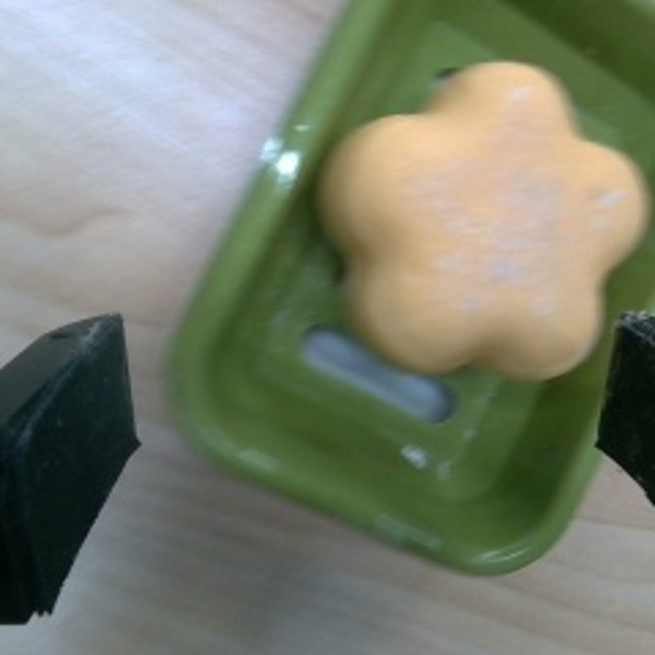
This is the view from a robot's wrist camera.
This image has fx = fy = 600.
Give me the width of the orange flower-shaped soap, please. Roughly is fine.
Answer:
roughly 63 millimeters
